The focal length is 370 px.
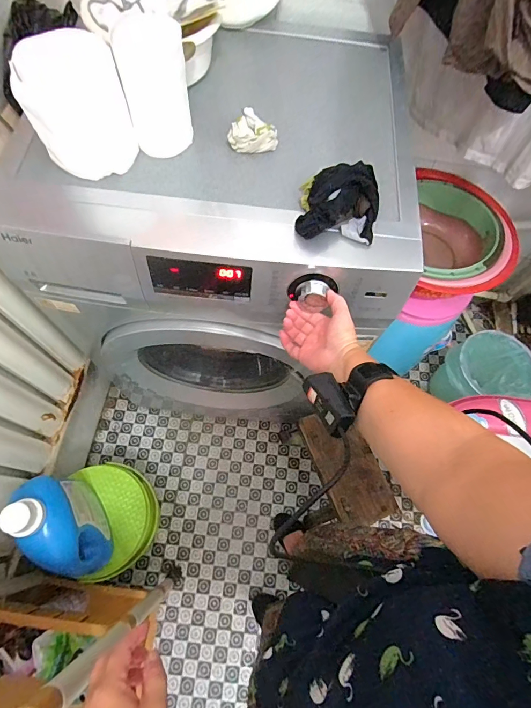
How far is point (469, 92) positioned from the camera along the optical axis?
678 millimetres

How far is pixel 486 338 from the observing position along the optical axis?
121.4 cm

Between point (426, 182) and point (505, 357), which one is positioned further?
point (505, 357)

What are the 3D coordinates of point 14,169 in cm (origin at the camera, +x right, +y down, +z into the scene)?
(-35.3, -25.9, 52.2)

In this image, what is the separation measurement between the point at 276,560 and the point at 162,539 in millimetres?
346

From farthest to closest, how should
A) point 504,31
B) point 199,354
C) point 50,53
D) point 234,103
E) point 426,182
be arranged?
point 426,182, point 199,354, point 234,103, point 504,31, point 50,53

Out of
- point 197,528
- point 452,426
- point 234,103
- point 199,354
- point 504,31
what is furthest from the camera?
point 197,528

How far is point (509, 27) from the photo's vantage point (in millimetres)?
473

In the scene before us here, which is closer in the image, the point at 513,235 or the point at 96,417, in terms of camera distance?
the point at 513,235

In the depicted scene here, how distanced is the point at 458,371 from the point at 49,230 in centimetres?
112.0

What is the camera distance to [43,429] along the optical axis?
0.855 meters

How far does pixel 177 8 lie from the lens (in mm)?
521

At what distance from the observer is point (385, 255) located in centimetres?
49.9

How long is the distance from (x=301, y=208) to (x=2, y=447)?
0.750 m

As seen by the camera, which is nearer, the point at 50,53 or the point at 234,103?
the point at 50,53

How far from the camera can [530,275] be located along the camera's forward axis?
51.88 inches

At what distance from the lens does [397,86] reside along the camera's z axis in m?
0.653

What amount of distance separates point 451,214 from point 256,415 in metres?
0.836

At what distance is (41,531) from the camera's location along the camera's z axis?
657mm

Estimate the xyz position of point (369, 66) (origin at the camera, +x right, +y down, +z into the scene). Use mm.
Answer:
(186, -512, 662)

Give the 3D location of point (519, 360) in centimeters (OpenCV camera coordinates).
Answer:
(78.9, 1.9, 115.5)

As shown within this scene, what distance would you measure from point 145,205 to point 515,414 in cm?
89.2

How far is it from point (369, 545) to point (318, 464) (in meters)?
0.518
